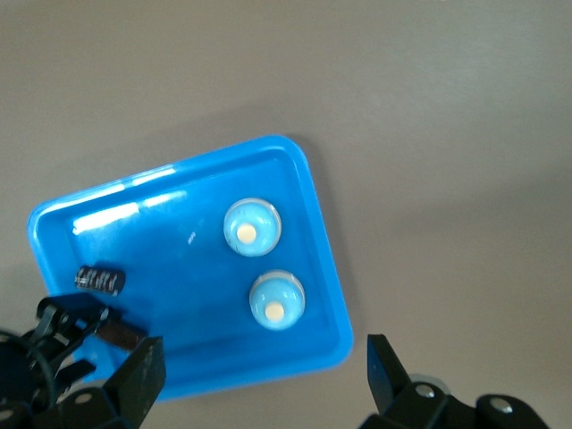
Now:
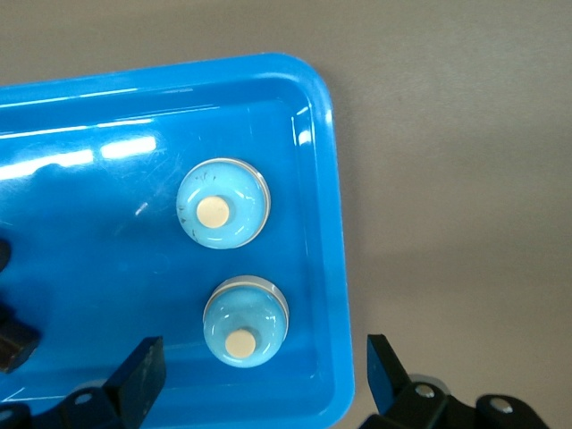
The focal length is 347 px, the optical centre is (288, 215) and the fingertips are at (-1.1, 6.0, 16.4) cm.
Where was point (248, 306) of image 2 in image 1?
[276, 289]
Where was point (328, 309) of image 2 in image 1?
[326, 285]
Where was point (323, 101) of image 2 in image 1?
[300, 158]
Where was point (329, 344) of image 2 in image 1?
[331, 308]
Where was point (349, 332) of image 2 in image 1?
[342, 298]
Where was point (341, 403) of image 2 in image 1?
[345, 347]
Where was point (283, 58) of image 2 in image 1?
[273, 137]
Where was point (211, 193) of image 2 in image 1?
[243, 223]
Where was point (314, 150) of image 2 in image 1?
[300, 187]
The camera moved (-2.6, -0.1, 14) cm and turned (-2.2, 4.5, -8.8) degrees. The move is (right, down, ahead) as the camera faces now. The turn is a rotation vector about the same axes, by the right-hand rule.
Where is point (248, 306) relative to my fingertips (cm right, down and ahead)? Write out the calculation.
Match in image 1: (276, 289)
Lens distortion: small
Corrected for the turn = (276, 289) rotated by (2.2, -4.5, 8.8) degrees = (239, 271)
Parallax in y = 271 − 306 = -35 px
Pixels from centre = 271 − 215 = 56 px
Depth = (focal length × move down − pixels from centre × move ahead) / parallax = (347 × (-0.1) − 56 × 14) / (-35) = (-34.7 − 784) / (-35) = -818.7 / (-35) = 23.4 cm
Right of the camera = (x − centre x) × depth / focal length = (248 − 288) × 23.4 / 347 = -2.7 cm
Down from the camera = (y − centre y) × depth / focal length = (306 − 215) × 23.4 / 347 = 6.1 cm
Offset = (right, down, depth) − fingertips = (-2.7, 6.1, 23.4) − (-1.1, 6.0, 16.4) = (-1.6, 0.1, 7.0) cm
Is that point where the fingertips would close? no
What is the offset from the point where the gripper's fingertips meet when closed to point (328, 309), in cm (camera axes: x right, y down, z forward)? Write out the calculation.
Match in image 1: (326, 285)
Lens distortion: small
Corrected for the turn = (326, 285) rotated by (2.2, -4.5, 8.8) degrees = (289, 274)
Parallax in x = 289 − 328 = -39 px
Pixels from centre = 289 − 288 = 1 px
Depth = (focal length × move right − pixels from centre × move ahead) / parallax = (347 × (-2.6) − 1 × 14) / (-39) = (-902.2 − 14) / (-39) = -916.2 / (-39) = 23.5 cm
Right of the camera = (x − centre x) × depth / focal length = (328 − 288) × 23.5 / 347 = 2.7 cm
Down from the camera = (y − centre y) × depth / focal length = (309 − 215) × 23.5 / 347 = 6.4 cm
Offset = (right, down, depth) − fingertips = (2.7, 6.4, 23.5) − (-1.1, 6.0, 16.4) = (3.8, 0.4, 7.1) cm
Is that point where the fingertips would close? no
